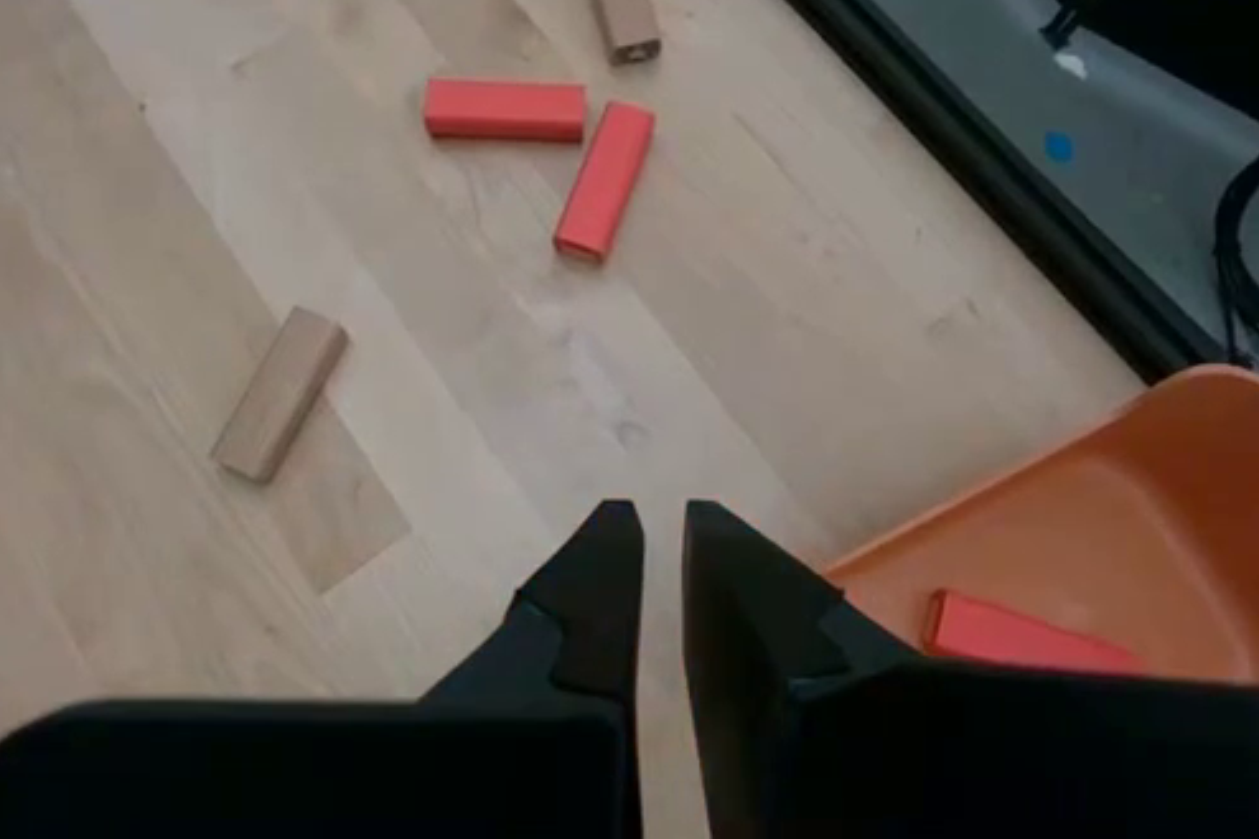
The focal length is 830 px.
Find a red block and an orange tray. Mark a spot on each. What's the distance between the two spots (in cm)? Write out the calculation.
Red block: at (1013, 629), depth: about 31.8 cm
Orange tray: at (1130, 522), depth: about 34.0 cm
Gap across the image: about 7.2 cm
Depth gap = 34.0 - 31.8 = 2.2 cm
Total distance = sqrt(gap across the image^2 + depth gap^2) = sqrt(7.2^2 + 2.2^2) = 7.5 cm
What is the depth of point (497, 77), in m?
0.410
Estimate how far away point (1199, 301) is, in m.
1.255
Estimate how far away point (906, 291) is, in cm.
37.5
